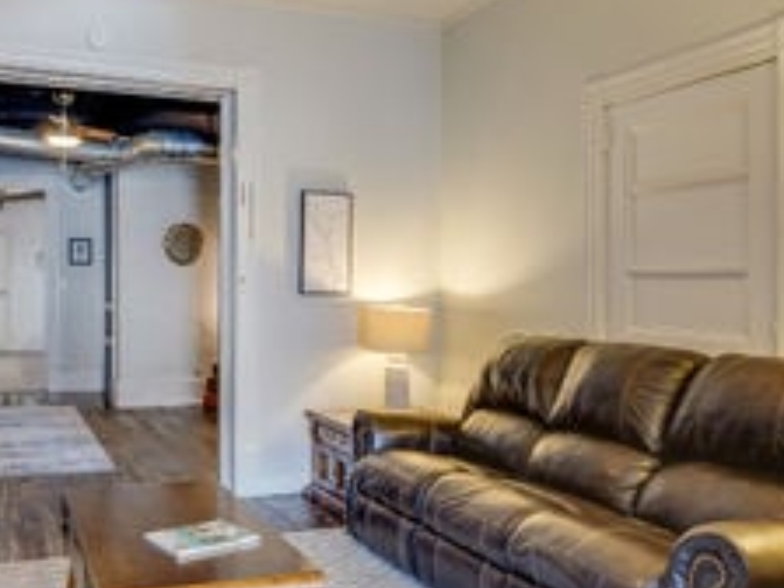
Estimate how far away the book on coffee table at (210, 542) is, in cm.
252.1
